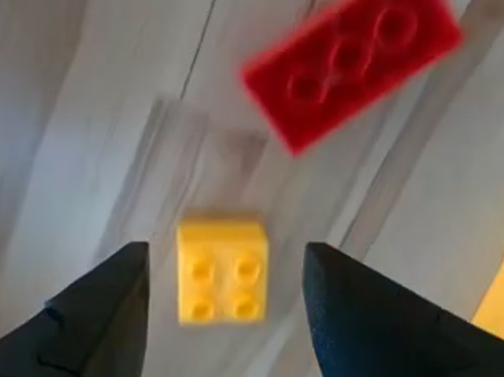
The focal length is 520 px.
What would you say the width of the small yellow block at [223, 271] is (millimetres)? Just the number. 33
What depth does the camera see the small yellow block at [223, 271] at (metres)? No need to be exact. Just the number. 0.19
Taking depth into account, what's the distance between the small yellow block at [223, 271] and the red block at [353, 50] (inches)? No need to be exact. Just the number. 3
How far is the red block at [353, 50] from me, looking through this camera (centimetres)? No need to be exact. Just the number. 16
